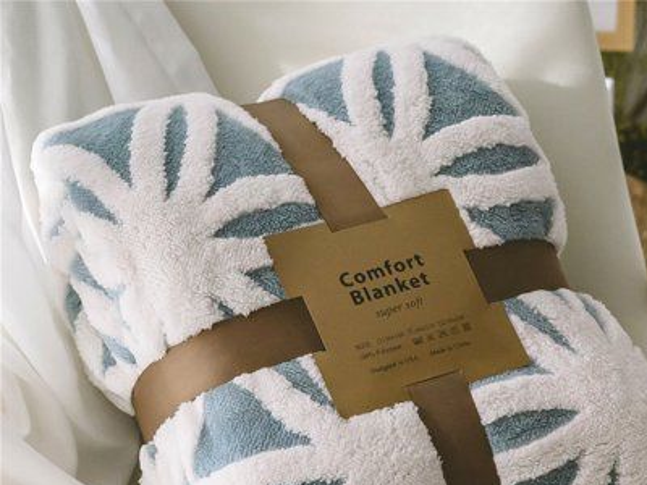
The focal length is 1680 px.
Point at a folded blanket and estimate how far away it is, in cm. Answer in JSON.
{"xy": [275, 438], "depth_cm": 97.6}
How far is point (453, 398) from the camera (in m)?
1.010
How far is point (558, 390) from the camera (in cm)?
101.9
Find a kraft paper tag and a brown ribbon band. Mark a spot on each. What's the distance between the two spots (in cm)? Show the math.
Kraft paper tag: pixel (397, 304), depth ≈ 103.9 cm
Brown ribbon band: pixel (303, 338), depth ≈ 101.6 cm
Offset in the image plane ≈ 6.1 cm
Depth offset = 103.9 − 101.6 = 2.3 cm
Distance = √(offset in the image plane² + depth offset²) = √(6.1² + 2.3²) = 6.5 cm
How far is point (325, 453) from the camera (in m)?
0.974
